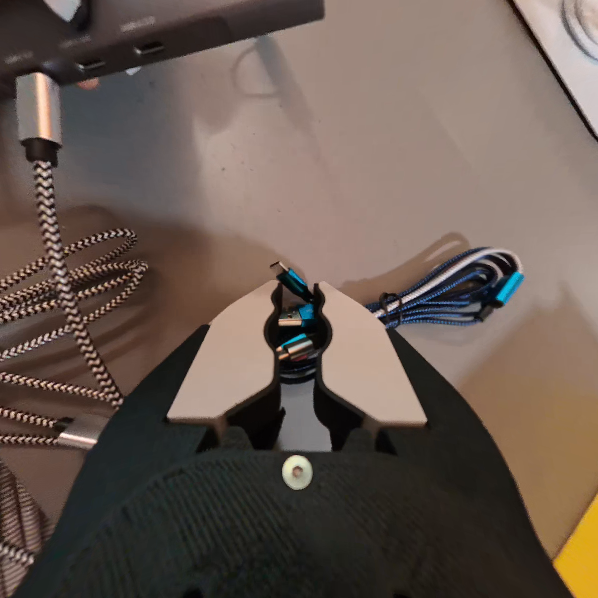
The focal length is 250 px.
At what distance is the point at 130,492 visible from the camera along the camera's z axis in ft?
0.165

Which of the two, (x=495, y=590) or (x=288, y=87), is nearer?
(x=495, y=590)

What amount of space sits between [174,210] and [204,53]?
0.103 metres

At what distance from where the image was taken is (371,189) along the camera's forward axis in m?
0.173

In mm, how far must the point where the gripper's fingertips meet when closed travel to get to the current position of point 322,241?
36

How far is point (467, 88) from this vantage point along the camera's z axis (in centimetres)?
20.6

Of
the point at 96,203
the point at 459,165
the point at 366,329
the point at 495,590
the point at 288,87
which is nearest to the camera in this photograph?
the point at 495,590

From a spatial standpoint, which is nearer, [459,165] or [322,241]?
[322,241]

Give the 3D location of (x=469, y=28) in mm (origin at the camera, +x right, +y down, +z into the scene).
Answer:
(145, -231, 214)

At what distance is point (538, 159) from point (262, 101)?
237 millimetres

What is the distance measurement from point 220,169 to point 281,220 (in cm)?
4.5

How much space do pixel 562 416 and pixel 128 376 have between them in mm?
295

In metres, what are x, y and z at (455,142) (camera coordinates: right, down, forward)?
(0.123, -0.123, 0.196)

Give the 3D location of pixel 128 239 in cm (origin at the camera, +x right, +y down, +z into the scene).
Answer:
(-8.1, -2.8, 11.8)

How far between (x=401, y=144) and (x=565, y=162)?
6.64 inches

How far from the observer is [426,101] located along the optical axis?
7.63 inches

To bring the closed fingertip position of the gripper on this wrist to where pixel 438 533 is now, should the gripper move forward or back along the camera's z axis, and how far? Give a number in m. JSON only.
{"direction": "back", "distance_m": 0.103}

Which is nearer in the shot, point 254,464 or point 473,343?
point 254,464

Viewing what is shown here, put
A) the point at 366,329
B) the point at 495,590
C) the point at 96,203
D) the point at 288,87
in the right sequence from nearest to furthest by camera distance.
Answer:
the point at 495,590 → the point at 366,329 → the point at 96,203 → the point at 288,87

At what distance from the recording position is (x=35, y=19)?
67 mm

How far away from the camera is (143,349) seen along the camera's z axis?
0.418 feet

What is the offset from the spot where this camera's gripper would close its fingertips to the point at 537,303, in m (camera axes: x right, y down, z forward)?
(0.188, 0.011, 0.051)

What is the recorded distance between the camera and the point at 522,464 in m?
0.175

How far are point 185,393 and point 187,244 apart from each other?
3.70 inches

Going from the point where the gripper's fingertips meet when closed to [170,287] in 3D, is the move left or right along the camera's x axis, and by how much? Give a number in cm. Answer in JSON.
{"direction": "left", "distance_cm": 6.8}

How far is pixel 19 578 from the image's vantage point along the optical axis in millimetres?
153

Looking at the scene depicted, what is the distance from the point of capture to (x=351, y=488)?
4.8 centimetres
